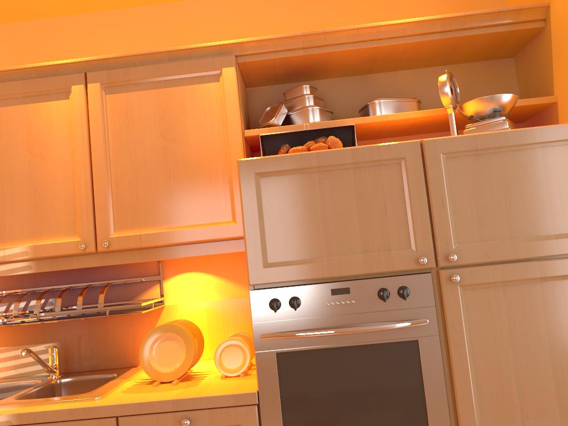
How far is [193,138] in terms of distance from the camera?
1.90 meters

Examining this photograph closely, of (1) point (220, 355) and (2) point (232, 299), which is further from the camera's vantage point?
(2) point (232, 299)

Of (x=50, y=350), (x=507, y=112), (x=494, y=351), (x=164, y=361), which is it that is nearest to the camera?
(x=494, y=351)

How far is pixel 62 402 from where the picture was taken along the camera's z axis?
5.33 ft

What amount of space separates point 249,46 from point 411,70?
762 mm

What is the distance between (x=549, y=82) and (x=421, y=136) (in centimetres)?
53

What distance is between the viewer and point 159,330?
182 centimetres

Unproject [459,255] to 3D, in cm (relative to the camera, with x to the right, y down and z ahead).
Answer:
(55, 13, 154)

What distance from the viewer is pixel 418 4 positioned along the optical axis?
224 cm

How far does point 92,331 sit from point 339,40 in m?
1.62

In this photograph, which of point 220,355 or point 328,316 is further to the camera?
point 220,355

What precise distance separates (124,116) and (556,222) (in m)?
1.58

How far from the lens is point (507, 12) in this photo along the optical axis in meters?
1.87

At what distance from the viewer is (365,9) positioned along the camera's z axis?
2.25m

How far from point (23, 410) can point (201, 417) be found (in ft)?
1.93

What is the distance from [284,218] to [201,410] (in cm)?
66

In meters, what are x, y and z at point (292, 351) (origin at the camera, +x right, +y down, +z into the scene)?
(0.03, 0.43, 1.54)

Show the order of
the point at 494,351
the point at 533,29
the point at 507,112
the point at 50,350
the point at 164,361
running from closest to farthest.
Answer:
1. the point at 494,351
2. the point at 507,112
3. the point at 164,361
4. the point at 533,29
5. the point at 50,350

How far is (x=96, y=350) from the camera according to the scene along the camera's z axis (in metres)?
2.17

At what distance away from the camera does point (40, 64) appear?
1.93m

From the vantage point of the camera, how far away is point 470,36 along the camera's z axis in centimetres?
192

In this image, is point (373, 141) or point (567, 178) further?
point (373, 141)

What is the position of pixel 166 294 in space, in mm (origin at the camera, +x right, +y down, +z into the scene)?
(-519, 360, 2176)
